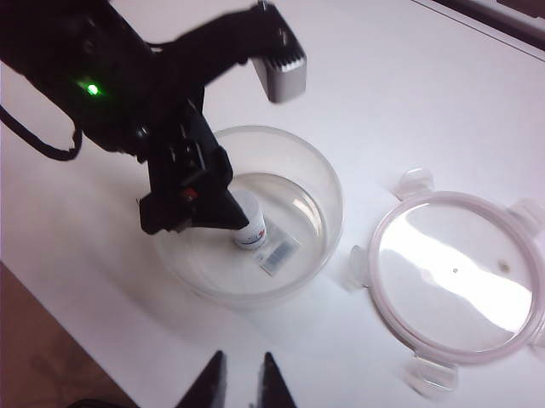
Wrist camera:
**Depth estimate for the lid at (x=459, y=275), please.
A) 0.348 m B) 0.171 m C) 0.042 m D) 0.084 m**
A

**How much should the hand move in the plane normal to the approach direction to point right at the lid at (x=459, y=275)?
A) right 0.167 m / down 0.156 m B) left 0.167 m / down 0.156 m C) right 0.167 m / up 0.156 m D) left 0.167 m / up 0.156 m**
A

